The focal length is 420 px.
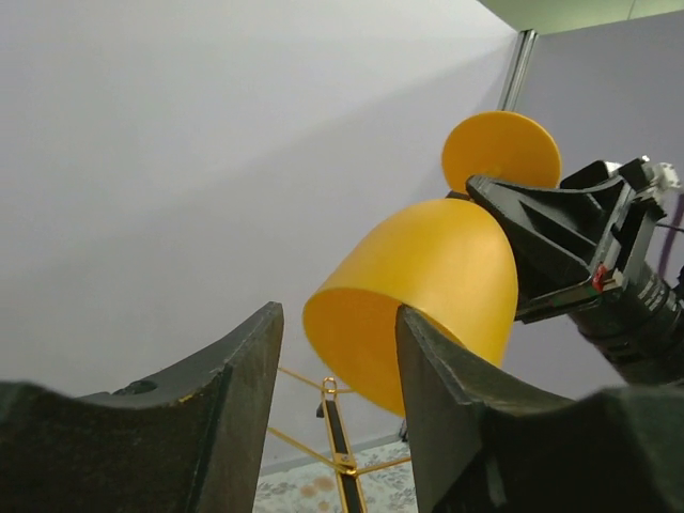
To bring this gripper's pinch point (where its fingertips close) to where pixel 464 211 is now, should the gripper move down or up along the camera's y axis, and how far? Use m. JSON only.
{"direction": "up", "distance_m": 0.042}

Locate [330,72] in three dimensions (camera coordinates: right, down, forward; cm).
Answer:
(-2.1, -29.0, 63.0)

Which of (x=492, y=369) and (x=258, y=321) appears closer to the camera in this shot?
(x=492, y=369)

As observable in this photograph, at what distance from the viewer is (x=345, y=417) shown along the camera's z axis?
871 mm

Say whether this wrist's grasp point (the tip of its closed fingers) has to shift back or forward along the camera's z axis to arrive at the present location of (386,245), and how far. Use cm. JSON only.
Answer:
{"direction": "forward", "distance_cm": 2.0}

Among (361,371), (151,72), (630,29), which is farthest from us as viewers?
(630,29)

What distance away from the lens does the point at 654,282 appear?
245mm

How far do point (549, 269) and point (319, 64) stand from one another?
0.516m

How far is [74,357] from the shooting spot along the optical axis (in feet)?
1.696

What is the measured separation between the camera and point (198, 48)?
20.04 inches

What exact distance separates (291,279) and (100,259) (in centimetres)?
28.0

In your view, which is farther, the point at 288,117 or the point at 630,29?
the point at 630,29

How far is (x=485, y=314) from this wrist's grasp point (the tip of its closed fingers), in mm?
57

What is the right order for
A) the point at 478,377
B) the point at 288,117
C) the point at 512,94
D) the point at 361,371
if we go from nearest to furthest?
1. the point at 478,377
2. the point at 361,371
3. the point at 288,117
4. the point at 512,94

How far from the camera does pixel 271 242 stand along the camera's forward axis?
2.118 ft

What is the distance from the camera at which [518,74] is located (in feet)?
2.896

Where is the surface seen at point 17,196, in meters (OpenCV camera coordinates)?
(-0.349, -0.071, 0.438)

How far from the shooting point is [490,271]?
16.8 centimetres

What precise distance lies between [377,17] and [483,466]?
28.75 inches

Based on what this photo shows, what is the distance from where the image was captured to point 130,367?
1.852 ft

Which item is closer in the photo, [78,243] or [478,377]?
[478,377]

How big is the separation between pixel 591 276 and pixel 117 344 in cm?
55.2

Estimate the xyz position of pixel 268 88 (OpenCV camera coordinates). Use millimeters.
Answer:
(-106, -244, 578)

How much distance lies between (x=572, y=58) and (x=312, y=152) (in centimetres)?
58.3

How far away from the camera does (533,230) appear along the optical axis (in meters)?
0.231

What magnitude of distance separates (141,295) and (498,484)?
0.566 metres

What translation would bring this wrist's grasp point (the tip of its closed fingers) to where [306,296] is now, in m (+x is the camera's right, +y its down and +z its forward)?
(-0.062, 0.040, 0.567)
